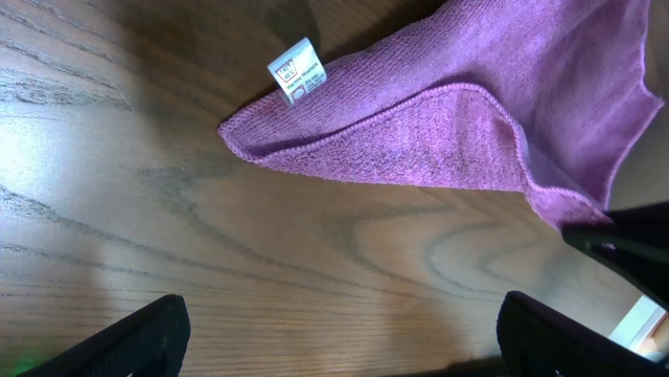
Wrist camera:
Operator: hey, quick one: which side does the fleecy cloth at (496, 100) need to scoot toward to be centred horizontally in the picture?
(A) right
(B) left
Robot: (B)
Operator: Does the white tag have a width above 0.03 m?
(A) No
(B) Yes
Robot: (A)
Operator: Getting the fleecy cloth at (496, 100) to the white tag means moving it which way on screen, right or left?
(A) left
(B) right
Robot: (A)
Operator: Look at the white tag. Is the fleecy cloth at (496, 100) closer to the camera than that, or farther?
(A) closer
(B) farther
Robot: (B)
